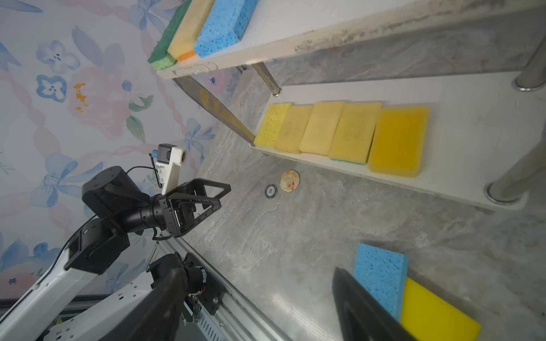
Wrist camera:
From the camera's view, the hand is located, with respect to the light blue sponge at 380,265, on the left.
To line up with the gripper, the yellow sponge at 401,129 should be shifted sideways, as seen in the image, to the left.
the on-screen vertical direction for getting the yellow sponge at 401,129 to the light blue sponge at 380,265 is down
